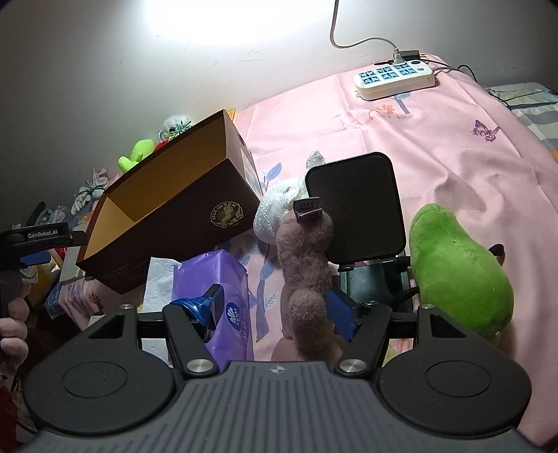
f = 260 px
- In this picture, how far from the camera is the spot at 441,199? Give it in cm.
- About 25.3 cm
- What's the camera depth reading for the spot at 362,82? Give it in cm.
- About 45.6 cm
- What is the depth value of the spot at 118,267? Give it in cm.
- About 35.3 cm
